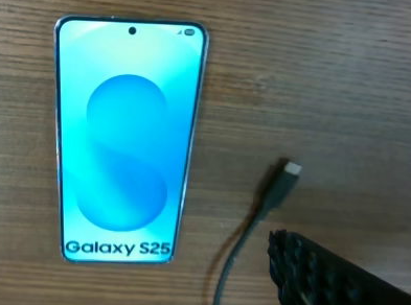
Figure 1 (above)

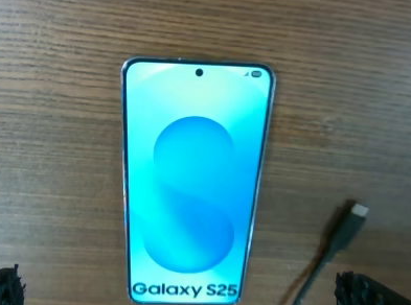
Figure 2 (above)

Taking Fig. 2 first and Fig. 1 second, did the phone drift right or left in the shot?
Left.
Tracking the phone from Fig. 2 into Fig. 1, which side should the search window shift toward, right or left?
Left.
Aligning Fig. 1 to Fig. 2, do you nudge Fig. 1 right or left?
Right.
